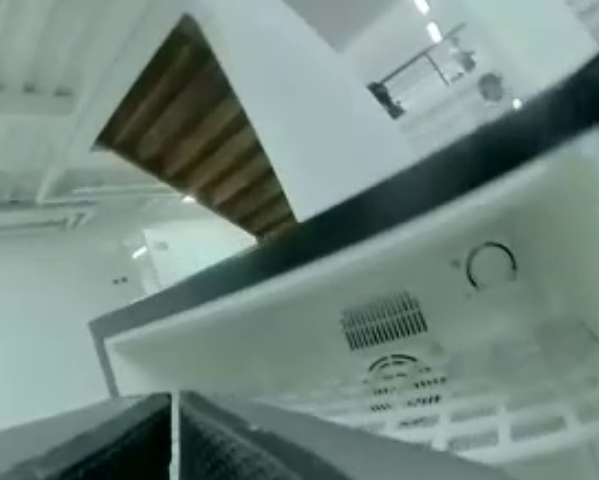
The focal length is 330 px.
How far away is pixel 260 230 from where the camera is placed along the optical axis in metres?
3.495

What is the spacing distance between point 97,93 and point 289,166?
1.370 meters

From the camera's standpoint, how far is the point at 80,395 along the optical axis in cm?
257.0

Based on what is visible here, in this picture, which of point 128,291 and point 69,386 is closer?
point 69,386

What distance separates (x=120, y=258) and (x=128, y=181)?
1011 millimetres

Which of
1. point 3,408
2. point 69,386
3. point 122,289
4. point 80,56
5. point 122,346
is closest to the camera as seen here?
point 122,346

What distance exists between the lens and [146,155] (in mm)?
2606

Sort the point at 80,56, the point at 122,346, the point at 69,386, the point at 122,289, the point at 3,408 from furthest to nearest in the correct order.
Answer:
the point at 122,289 → the point at 69,386 → the point at 3,408 → the point at 80,56 → the point at 122,346

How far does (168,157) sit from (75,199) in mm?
1068

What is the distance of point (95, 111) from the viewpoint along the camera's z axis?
1.854 metres

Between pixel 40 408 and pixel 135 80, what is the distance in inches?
115.75

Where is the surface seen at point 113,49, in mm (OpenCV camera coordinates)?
(-969, -1107, 1525)

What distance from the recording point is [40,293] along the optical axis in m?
2.586

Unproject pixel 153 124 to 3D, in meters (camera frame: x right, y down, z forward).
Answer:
(-1.116, -0.946, 2.403)

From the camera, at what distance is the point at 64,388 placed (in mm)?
2472

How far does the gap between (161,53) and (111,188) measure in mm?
1626

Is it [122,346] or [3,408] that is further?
[3,408]

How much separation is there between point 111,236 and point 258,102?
3022mm

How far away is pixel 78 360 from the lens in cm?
268.5

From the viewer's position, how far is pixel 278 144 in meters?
1.411

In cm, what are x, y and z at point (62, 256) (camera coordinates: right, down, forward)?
(-246.9, 18.6, 293.1)

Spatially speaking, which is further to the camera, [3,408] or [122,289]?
[122,289]

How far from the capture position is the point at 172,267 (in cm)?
393.5
